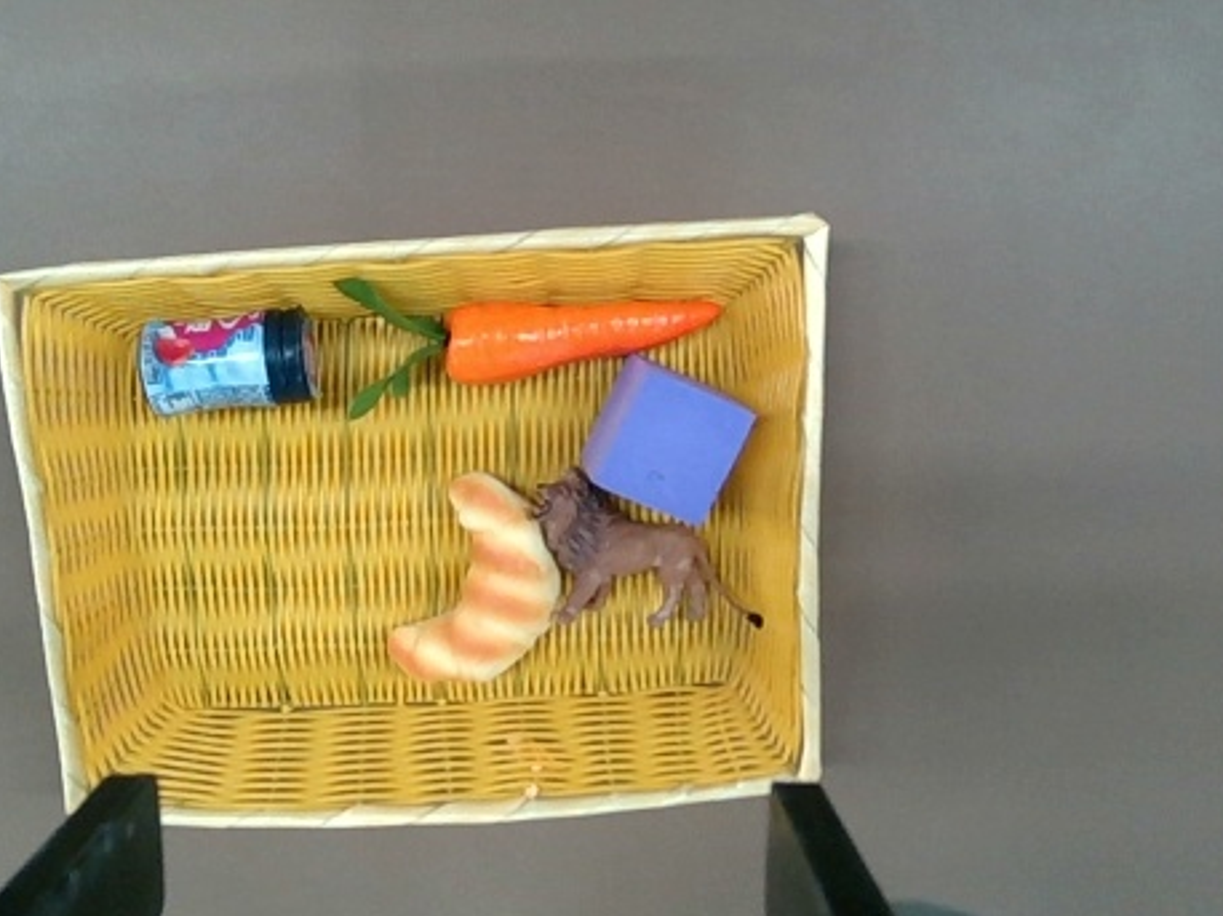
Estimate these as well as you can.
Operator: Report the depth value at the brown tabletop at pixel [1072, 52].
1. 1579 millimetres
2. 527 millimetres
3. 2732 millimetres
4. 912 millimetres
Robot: 2
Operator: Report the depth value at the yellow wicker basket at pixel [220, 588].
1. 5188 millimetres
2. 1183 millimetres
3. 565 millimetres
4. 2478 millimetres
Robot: 3
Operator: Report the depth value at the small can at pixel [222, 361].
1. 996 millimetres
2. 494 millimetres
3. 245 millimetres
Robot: 2
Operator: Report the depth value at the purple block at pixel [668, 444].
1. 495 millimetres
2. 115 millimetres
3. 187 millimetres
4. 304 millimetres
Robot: 1
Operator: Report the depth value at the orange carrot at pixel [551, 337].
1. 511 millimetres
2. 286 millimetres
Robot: 1
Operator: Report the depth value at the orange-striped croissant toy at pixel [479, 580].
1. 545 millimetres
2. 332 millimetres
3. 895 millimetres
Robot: 1
